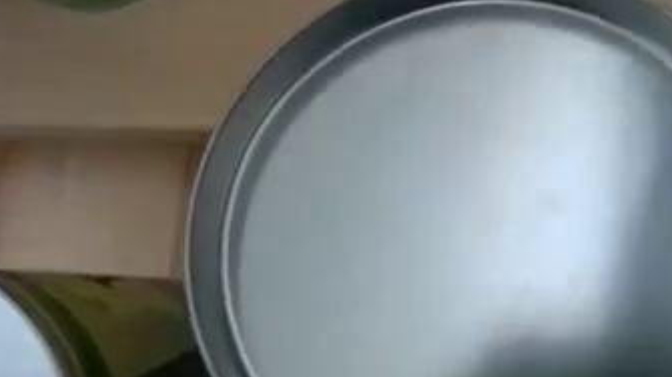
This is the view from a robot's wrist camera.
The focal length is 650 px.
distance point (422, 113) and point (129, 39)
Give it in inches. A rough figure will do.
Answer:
5 inches
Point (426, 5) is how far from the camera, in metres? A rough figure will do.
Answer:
0.09 metres
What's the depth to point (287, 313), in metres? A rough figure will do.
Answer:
0.08 metres
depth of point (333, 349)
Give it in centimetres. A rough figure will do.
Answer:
8 centimetres
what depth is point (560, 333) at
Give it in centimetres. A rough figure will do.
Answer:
7 centimetres
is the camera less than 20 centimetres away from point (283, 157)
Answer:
Yes
